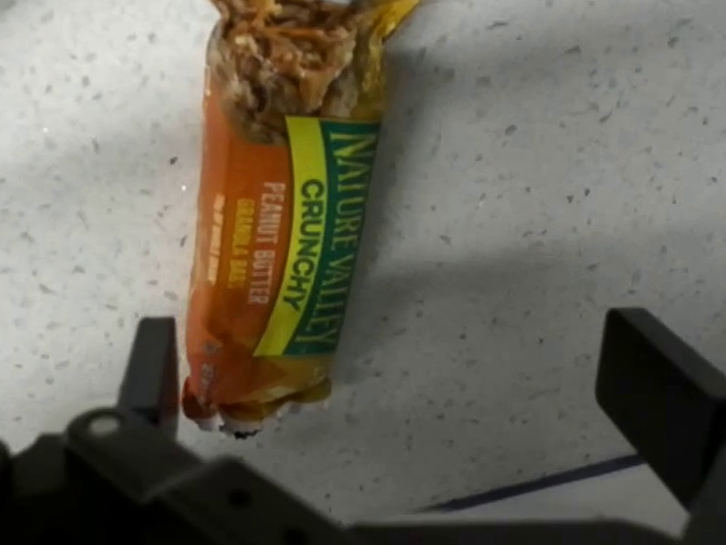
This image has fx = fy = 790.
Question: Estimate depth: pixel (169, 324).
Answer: 14.7 centimetres, roughly.

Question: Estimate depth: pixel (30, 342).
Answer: 20.8 centimetres, roughly.

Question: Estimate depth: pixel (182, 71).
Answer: 18.4 centimetres, roughly.

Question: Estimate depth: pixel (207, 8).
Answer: 17.9 centimetres, roughly.

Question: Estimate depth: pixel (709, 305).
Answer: 26.5 centimetres, roughly.

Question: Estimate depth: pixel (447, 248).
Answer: 23.0 centimetres, roughly.

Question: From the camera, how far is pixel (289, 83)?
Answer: That's 17.0 centimetres.

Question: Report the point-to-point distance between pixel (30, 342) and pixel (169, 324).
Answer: Around 8.3 centimetres, point to point.

